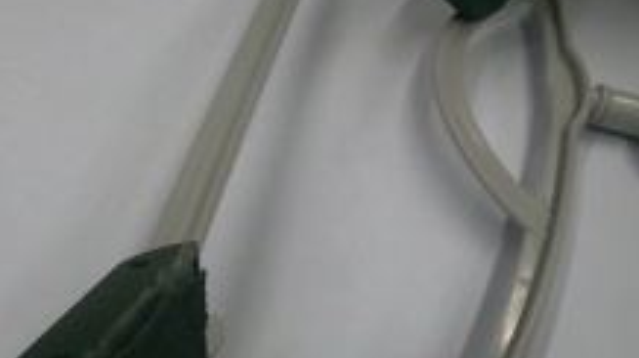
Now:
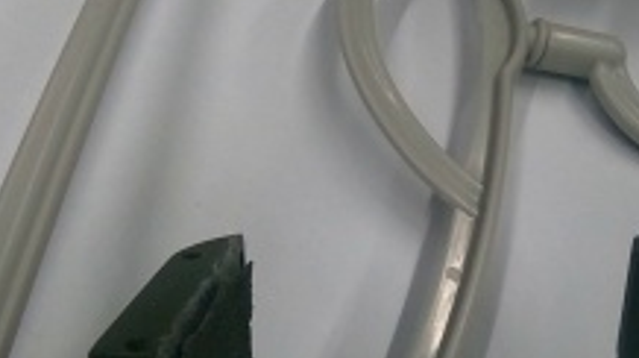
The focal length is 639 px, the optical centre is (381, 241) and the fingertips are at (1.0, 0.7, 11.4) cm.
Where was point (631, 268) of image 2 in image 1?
out of view
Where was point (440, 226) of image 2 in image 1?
[512, 246]
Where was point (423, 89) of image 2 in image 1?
[501, 136]
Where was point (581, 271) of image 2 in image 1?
[631, 292]
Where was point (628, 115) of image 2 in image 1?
out of view
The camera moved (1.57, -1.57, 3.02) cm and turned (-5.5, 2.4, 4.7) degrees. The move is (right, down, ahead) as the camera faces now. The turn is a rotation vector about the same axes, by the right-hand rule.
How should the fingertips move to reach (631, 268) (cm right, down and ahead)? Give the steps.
In image 1: out of view, so can't triangulate
Estimated depth ≈ 9.8 cm
Right of the camera = (x - centre x) · depth / focal length = (631 - 381) · 9.8 / 639 = 3.8 cm
Down from the camera = (y - centre y) · depth / focal length = (268 - 241) · 9.8 / 639 = 0.4 cm
From the fingertips = (right, down, depth) - fingertips = (3.8, 0.4, 9.8) - (1.0, 0.7, 11.4) = (2.8, -0.3, -1.6) cm
Between the fingers? maybe
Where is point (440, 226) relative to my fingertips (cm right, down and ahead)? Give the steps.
In image 1: (512, 246)
Lens distortion: small
With the camera's turn undone = (512, 246) rotated by (5.5, -2.4, -4.7) degrees = (482, 175)
Shift in y = 175 - 226 = -51 px
Pixels from centre = 175 - 241 = -66 px
Depth = (focal length · move down - pixels from centre · move ahead) / shift = (639 · (-1.57) - (-66) · 3.02) / (-51) = (-1003.23 - (-199.32)) / (-51) = -803.91 / (-51) = 15.8 cm
Right of the camera = (x - centre x) · depth / focal length = (440 - 381) · 15.8 / 639 = 1.5 cm
Down from the camera = (y - centre y) · depth / focal length = (226 - 241) · 15.8 / 639 = -0.4 cm
From the fingertips = (right, down, depth) - fingertips = (1.5, -0.4, 15.8) - (1.0, 0.7, 11.4) = (0.5, -1.1, 4.4) cm
Between the fingers? no
